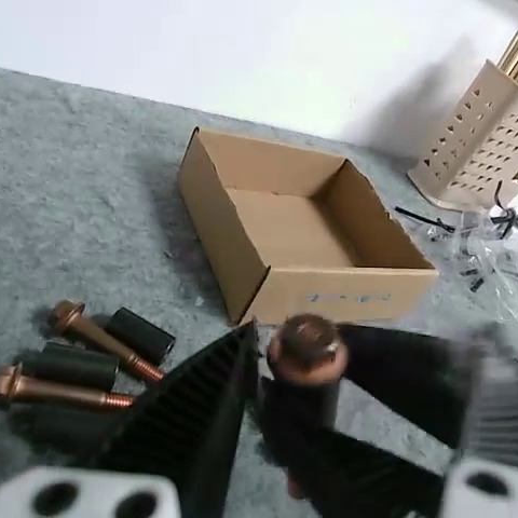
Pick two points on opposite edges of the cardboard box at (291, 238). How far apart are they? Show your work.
Real size ≈ 17.7 cm
Opposite edges: (193, 221), (428, 262)
Size in the image = √((428 - 193)² + (262 - 221)²) = 239 px
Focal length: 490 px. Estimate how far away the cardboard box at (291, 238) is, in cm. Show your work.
Depth = focal length · real size / size in the image = 490 · 17.7 / 239 = 36.3 cm
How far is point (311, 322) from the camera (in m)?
0.120
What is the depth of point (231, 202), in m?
0.306
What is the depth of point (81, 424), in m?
0.203
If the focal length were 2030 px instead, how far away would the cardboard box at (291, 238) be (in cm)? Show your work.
Depth = focal length · real size / size in the image = 2030 · 17.7 / 239 = 150.3 cm
